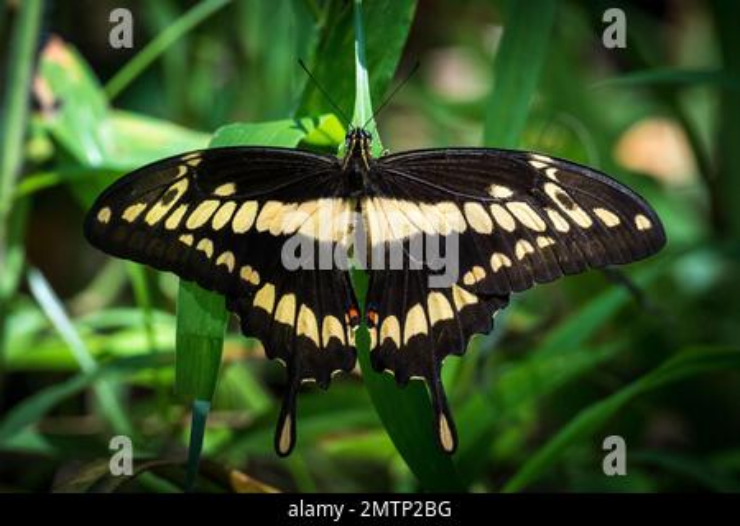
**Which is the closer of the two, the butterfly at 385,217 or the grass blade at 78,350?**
The butterfly

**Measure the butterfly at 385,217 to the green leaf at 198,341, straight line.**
5 cm

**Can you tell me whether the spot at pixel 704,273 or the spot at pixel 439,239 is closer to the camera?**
The spot at pixel 439,239

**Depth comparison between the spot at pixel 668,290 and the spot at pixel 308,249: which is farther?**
The spot at pixel 668,290

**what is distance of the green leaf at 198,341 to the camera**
29 cm

